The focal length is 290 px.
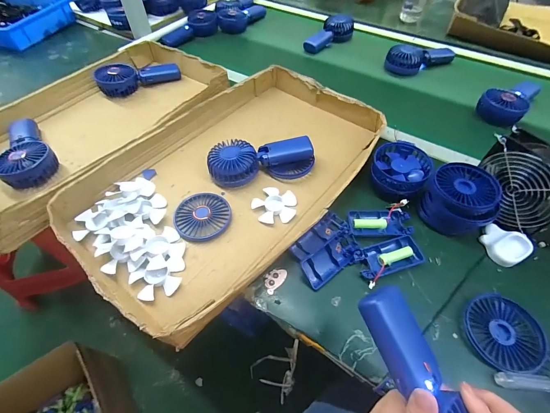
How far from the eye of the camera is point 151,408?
924mm

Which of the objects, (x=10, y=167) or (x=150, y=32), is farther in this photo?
(x=150, y=32)

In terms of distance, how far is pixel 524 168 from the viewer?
1.280ft

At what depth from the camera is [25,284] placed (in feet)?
3.473

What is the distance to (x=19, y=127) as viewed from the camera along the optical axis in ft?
1.826

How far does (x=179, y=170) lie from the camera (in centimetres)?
51.6

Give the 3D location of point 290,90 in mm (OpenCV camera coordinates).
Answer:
(35, -256, 634)

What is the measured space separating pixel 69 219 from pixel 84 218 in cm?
2.1

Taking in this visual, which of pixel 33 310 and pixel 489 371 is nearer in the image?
pixel 489 371

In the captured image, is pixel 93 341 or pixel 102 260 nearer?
pixel 102 260

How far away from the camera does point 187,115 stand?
0.546 meters

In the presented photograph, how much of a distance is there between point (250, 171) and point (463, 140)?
0.421 metres

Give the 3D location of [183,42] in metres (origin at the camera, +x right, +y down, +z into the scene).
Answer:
(-0.268, -0.479, 0.838)

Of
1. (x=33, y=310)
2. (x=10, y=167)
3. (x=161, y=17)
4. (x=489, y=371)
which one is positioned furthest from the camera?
(x=33, y=310)

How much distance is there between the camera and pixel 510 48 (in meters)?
0.759

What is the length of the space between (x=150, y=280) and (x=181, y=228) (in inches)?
3.30

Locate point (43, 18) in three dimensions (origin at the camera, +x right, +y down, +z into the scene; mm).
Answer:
(-676, -548, 839)

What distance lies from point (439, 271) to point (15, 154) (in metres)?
0.696

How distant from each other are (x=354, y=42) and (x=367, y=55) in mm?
83

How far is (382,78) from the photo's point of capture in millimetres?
717

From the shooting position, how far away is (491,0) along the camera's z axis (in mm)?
748

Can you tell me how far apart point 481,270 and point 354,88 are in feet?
1.656

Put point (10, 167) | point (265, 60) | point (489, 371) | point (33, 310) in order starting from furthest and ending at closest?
1. point (33, 310)
2. point (265, 60)
3. point (10, 167)
4. point (489, 371)
